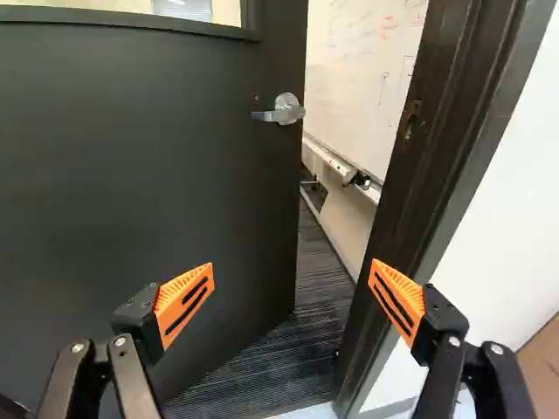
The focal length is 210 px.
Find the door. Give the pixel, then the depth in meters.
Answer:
(156, 175), 0.463 meters

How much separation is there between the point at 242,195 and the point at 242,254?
0.721 ft

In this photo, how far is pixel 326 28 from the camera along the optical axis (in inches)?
49.32

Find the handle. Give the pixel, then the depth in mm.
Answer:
(286,109), 528 mm

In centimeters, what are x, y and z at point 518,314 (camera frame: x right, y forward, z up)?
(70.7, 61.1, -29.1)

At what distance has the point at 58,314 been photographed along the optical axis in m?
0.436

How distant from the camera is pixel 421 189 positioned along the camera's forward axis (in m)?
0.313

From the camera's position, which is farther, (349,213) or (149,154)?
(349,213)

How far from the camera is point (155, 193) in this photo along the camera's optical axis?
0.476m

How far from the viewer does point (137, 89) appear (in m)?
0.382

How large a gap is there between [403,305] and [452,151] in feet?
0.767

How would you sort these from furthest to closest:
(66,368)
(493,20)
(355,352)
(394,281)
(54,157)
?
1. (355,352)
2. (54,157)
3. (493,20)
4. (394,281)
5. (66,368)

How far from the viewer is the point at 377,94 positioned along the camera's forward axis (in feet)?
2.831

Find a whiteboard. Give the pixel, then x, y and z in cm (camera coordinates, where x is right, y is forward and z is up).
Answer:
[368, 78], at (35.6, 90.9, 61.9)

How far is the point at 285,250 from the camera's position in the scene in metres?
0.872

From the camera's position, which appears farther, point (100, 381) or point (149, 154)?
point (149, 154)

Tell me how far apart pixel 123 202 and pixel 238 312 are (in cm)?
60.7

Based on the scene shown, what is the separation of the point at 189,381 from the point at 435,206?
1.058m

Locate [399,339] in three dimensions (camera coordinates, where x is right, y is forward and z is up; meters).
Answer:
(0.280, 0.514, -0.298)

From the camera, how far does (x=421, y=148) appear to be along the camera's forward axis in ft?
0.976
